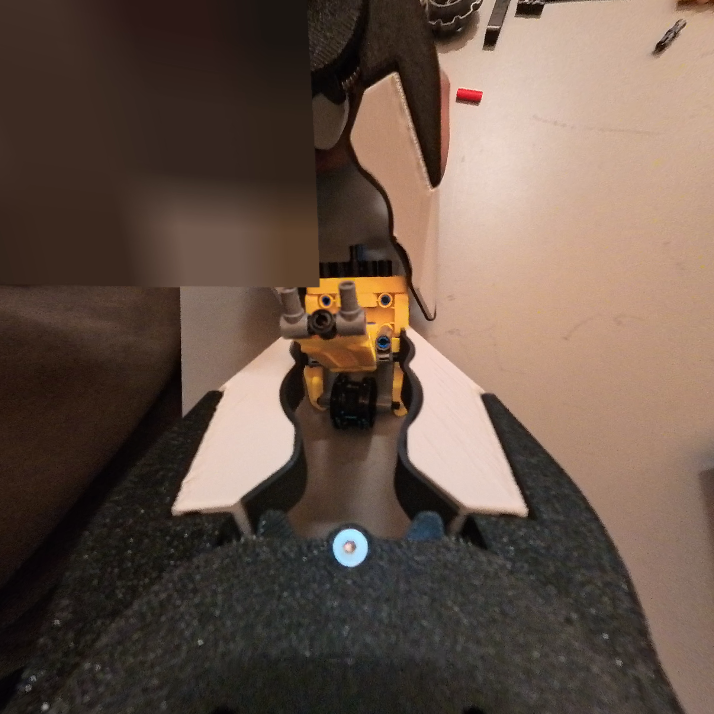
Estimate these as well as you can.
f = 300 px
From the viewpoint of this photo, the spot at (342, 82) is 11.2cm away.
The spot at (693, 344) lies at roughly 15.1cm from the camera.
From the lens, the spot at (431, 248) is about 13.9cm away.
Out of the spot at (578, 366) and the spot at (211, 325), the one further from the camera is the spot at (211, 325).
Between the spot at (519, 364) and the spot at (221, 395), the one that comes first in depth is the spot at (221, 395).
The distance separating the spot at (221, 395) and the spot at (693, 344) is roughly 21.9cm.
